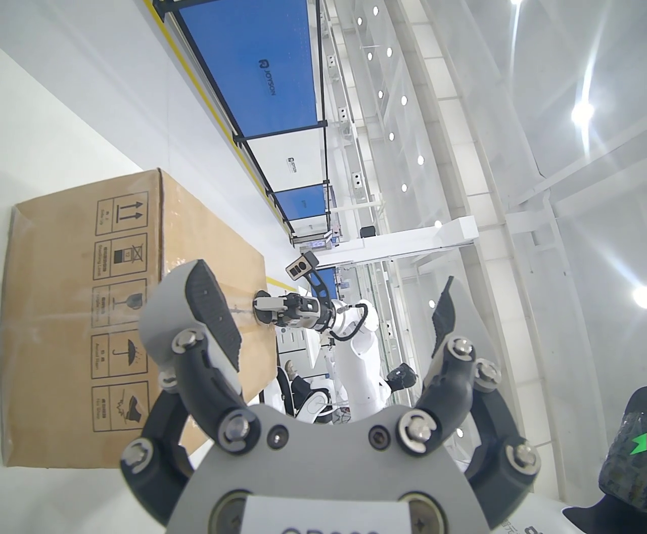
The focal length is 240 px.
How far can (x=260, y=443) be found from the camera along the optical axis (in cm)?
5.8

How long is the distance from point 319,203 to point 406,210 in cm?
350.5

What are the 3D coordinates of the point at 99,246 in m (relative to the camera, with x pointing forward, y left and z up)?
(0.190, 0.191, 0.017)

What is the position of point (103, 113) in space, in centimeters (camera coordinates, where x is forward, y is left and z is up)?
(105.0, 106.3, 72.6)

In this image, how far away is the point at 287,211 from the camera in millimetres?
5278

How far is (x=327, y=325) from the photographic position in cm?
47.3

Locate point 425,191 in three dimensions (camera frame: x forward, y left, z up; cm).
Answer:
(681.4, -272.5, 214.6)

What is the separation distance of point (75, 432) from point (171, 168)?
1845mm

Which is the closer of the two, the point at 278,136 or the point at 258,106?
the point at 258,106

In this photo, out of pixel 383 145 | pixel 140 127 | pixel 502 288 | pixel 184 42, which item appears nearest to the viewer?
pixel 140 127

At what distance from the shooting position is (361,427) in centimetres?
6.4

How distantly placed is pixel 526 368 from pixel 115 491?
6.79m

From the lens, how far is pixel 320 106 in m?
2.75

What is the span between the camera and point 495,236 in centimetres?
575.5

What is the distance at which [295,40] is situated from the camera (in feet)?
6.48

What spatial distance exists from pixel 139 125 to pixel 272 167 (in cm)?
249.8

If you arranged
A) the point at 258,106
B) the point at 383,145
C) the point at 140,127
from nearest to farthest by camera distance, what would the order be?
1. the point at 140,127
2. the point at 258,106
3. the point at 383,145

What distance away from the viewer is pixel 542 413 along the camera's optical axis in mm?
4716

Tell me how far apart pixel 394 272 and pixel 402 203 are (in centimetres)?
221.6

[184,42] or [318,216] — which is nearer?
[184,42]

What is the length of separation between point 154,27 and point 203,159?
0.92 m

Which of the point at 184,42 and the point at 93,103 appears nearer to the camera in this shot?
the point at 93,103

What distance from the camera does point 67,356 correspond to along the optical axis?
17.2cm
